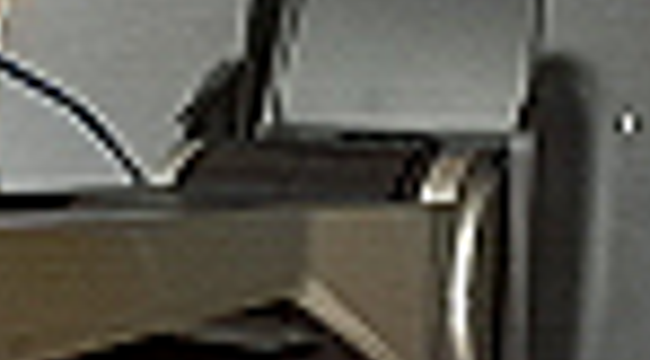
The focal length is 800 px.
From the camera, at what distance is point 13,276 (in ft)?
0.567

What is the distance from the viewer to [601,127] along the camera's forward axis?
1.256 feet

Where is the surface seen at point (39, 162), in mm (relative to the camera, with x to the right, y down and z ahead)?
(-195, -13, 585)

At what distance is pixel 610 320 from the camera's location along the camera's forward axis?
368 mm

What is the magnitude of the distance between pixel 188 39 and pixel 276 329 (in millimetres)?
307

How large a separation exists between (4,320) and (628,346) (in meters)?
0.287

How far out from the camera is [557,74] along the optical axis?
15.70 inches

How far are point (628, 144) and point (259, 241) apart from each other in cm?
21.7

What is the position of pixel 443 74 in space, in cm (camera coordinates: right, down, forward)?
(7.2, -6.3, 46.9)

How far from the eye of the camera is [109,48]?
22.31 inches

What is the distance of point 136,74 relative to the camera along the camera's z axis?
0.552 m

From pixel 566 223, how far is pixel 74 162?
0.342 m

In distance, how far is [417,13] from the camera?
48.4 centimetres

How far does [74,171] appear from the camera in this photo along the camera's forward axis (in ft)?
1.853

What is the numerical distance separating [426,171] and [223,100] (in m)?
0.196

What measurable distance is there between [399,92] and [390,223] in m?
0.188

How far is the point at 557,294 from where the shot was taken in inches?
14.91

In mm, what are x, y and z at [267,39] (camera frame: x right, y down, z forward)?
(-36, -92, 522)
